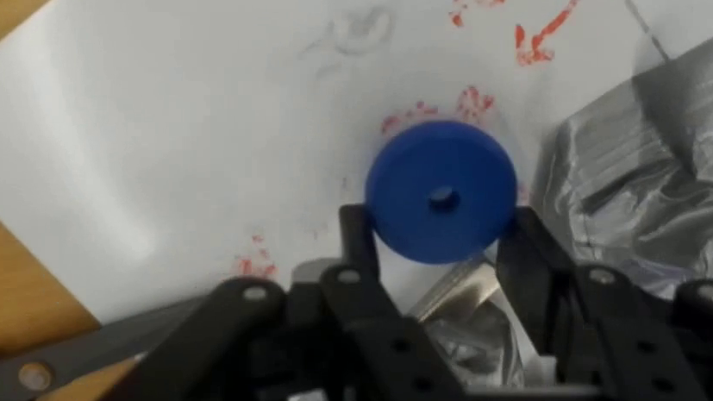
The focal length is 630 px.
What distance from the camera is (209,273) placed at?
198mm

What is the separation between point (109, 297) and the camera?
201mm

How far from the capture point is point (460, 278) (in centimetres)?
19.5

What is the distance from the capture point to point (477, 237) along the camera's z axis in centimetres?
16.9

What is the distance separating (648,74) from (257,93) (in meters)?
0.105

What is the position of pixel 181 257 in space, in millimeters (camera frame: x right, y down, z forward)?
(-54, 18, 195)

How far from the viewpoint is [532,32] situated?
16.6 cm

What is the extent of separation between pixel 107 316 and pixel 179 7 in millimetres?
104

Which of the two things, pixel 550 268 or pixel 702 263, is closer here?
pixel 550 268

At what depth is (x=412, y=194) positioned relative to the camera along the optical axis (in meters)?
0.165

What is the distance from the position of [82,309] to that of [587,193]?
16.1 centimetres

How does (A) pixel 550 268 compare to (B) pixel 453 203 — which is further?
(B) pixel 453 203

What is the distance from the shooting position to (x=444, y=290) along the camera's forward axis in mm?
195

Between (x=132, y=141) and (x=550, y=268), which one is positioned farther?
(x=132, y=141)

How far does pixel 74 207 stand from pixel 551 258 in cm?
13.7

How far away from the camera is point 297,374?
121mm

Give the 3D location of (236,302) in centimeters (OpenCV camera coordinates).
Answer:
(-2.2, 1.8, 11.6)
